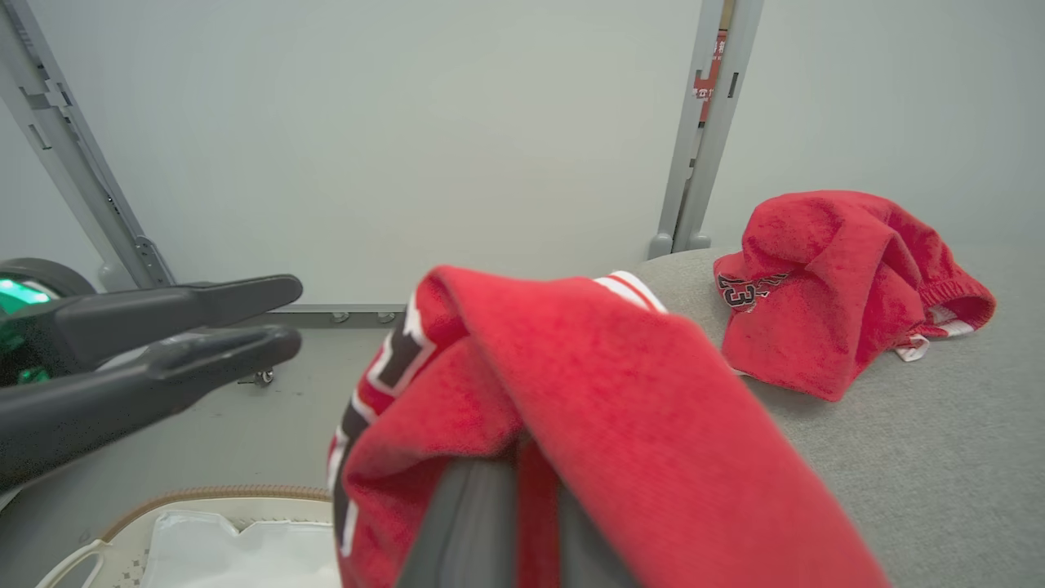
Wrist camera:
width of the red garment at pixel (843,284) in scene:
119 mm
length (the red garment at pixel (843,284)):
173 mm
